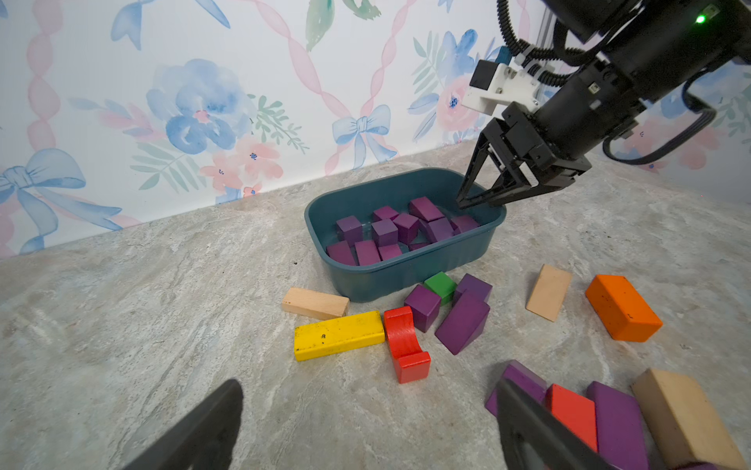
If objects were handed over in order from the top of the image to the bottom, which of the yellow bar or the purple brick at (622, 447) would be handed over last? the purple brick
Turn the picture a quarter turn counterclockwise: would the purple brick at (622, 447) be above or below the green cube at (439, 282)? above
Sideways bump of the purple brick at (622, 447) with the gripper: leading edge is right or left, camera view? right
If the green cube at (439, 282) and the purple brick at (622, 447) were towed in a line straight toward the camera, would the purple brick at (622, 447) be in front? yes
